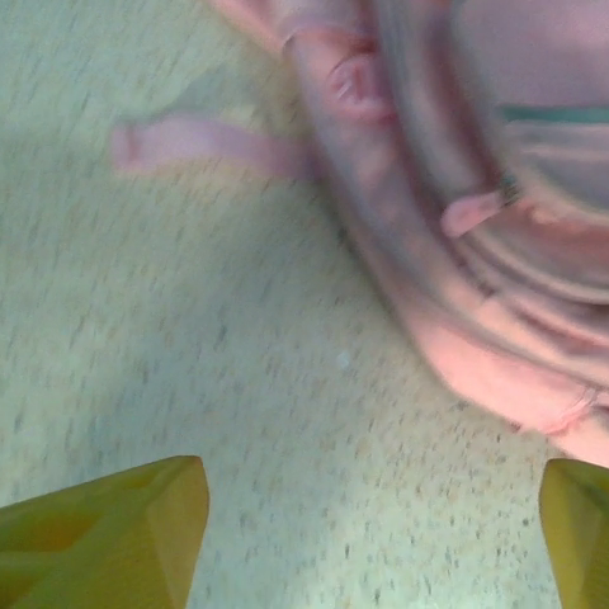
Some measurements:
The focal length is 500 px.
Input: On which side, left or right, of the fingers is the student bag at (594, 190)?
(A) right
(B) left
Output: (A)
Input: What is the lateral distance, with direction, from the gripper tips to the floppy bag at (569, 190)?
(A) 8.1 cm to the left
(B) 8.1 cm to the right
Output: (B)
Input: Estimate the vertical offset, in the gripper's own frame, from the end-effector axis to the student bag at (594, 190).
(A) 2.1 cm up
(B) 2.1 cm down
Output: (A)
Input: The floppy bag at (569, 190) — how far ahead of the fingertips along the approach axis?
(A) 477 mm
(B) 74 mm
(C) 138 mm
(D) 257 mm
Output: (C)
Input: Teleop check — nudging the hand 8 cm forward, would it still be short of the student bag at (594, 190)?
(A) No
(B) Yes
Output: (B)
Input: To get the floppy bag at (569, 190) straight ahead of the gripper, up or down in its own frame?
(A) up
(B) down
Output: (A)
